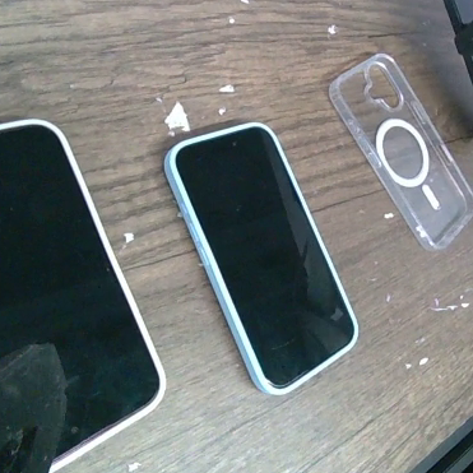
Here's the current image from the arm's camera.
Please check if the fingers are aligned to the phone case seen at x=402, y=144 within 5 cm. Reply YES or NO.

NO.

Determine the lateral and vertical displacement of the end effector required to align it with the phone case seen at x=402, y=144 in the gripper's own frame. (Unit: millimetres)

Move the gripper 87 mm to the right and 63 mm down.

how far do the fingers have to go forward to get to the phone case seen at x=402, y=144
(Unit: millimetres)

It's 305 mm.

